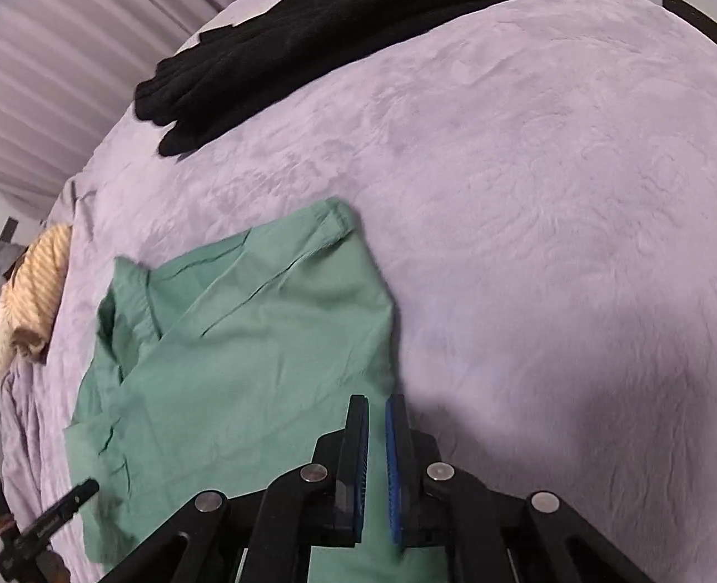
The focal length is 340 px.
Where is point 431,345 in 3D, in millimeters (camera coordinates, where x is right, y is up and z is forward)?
(31, -23, 144)

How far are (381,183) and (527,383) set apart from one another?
0.128m

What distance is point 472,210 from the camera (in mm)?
147

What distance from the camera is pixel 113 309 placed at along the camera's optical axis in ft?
1.025

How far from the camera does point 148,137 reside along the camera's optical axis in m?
0.518

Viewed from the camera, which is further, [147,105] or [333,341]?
[147,105]

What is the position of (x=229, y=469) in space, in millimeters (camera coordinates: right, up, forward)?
(-80, -106, 176)

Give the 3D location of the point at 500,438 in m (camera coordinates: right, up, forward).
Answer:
(0.055, -0.056, 0.116)

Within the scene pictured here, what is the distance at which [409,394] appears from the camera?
0.470 feet

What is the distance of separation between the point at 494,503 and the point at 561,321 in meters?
0.078

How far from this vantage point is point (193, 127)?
1.055 ft

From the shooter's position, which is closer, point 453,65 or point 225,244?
point 453,65

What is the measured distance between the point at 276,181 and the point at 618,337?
22.5 centimetres

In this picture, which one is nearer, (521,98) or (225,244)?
(521,98)

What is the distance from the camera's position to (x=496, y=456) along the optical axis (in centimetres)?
11.4

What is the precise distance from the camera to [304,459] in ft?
0.507

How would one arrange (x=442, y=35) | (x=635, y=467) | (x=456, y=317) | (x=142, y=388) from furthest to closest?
(x=142, y=388)
(x=442, y=35)
(x=456, y=317)
(x=635, y=467)

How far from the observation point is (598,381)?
0.098 meters

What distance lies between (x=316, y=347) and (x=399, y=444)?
0.305ft

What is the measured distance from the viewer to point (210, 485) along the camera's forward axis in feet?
0.589

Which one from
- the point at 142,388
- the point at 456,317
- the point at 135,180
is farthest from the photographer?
the point at 135,180

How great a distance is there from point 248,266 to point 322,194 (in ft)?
0.207

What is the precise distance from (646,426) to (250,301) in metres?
0.208
